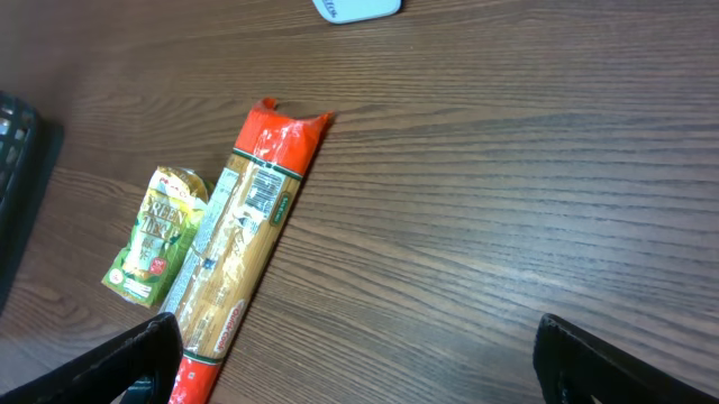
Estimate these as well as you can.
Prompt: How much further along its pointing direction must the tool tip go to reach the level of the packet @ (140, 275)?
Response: Around 20.9 centimeters to go.

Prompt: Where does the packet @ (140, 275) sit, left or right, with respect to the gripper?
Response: I'd say left.

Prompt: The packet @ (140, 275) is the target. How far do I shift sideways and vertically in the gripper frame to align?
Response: The gripper should go 20.5 centimeters to the left and 13.6 centimeters down.

